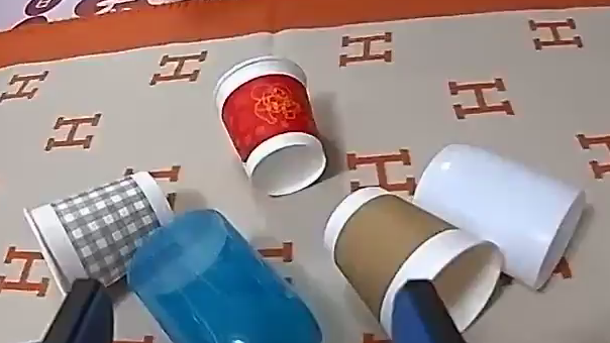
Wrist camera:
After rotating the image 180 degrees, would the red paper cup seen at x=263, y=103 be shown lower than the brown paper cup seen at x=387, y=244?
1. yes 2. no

1. yes

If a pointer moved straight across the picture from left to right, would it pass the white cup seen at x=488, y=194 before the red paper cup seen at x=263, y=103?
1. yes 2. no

2. no

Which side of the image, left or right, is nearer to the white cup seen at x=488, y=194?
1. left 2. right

2. right

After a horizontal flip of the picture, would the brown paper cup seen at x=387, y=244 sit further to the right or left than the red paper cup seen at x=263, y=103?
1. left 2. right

1. left

